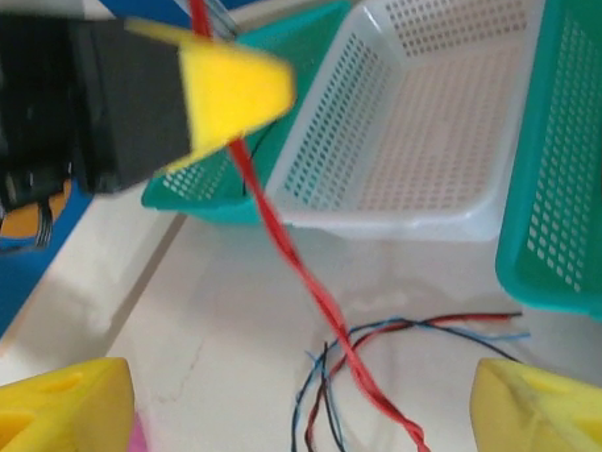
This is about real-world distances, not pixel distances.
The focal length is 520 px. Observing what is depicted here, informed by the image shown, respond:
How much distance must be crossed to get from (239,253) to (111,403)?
636 mm

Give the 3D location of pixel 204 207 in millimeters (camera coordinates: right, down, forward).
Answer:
(-120, -23, 643)

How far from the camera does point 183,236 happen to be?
0.831 m

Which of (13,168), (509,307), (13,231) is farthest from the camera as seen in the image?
(13,231)

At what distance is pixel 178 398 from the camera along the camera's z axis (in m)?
0.639

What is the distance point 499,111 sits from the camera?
564 millimetres

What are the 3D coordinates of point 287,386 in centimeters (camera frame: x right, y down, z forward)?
(-1.4, 16.7, 54.9)

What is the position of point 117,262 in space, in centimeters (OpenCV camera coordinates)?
(-29.9, 6.0, 84.4)

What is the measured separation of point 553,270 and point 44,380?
382 millimetres

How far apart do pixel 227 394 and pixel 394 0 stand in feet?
1.711

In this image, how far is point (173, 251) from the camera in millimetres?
826

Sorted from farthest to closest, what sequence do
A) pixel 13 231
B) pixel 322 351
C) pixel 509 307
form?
pixel 13 231 > pixel 322 351 > pixel 509 307

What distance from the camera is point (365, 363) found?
508 mm

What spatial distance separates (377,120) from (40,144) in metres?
0.543

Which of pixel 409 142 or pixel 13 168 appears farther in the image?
pixel 409 142

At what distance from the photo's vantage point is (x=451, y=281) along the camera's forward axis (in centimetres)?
49.9

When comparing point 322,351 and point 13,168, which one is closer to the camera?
point 13,168

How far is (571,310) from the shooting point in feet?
1.045

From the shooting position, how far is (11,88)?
160mm

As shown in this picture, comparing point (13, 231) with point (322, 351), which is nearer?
point (322, 351)

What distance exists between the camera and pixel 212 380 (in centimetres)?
62.1

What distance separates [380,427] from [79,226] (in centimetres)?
55.5

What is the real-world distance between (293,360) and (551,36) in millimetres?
403
